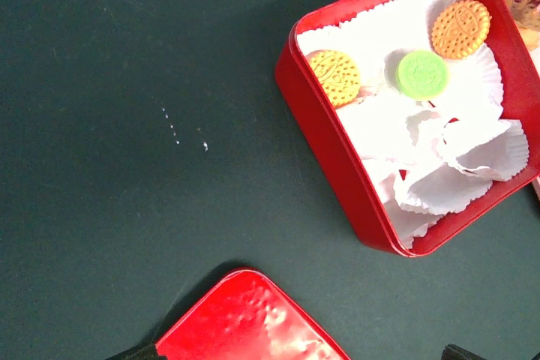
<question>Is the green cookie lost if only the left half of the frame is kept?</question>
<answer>yes</answer>
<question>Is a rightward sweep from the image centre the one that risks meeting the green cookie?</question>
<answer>yes</answer>
